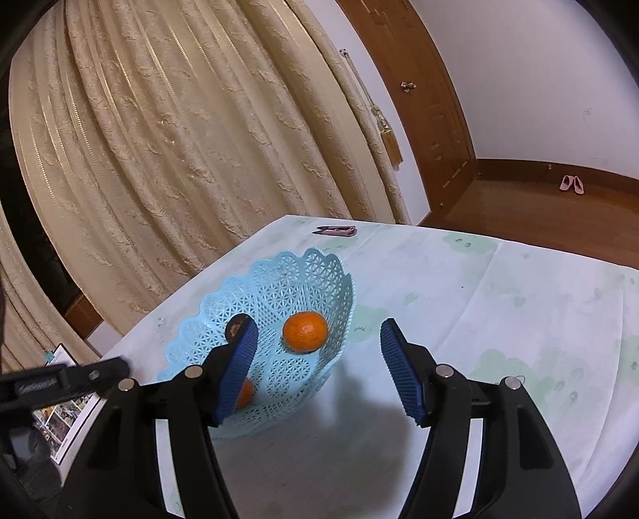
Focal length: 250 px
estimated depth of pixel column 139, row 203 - 23in.
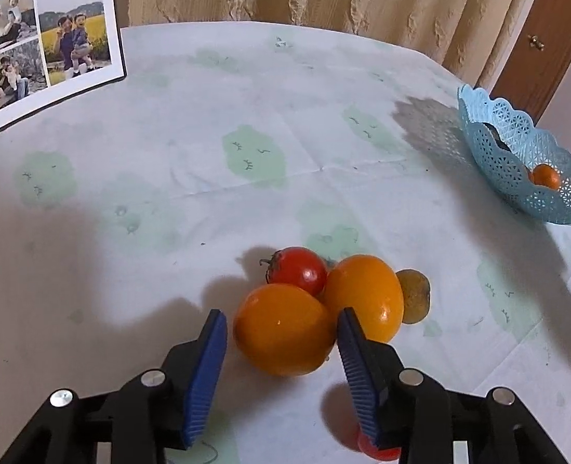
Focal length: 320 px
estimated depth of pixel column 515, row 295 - 7in.
